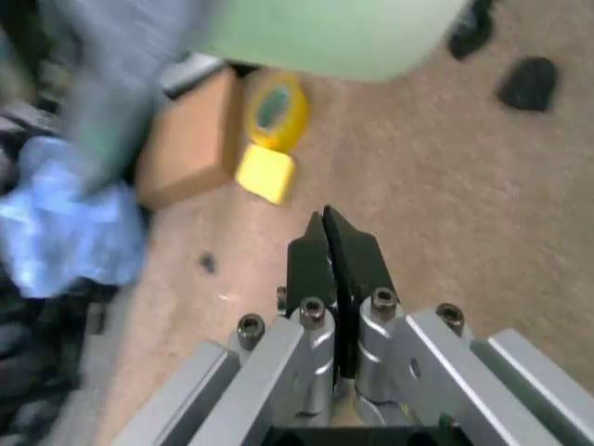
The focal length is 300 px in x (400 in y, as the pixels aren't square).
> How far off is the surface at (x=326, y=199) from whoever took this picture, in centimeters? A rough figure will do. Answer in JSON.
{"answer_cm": 51}
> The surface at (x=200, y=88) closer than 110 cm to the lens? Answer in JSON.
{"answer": true}
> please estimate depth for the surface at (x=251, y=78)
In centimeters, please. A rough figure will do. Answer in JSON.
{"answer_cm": 70}
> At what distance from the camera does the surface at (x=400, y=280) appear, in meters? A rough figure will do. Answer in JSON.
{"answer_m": 0.40}
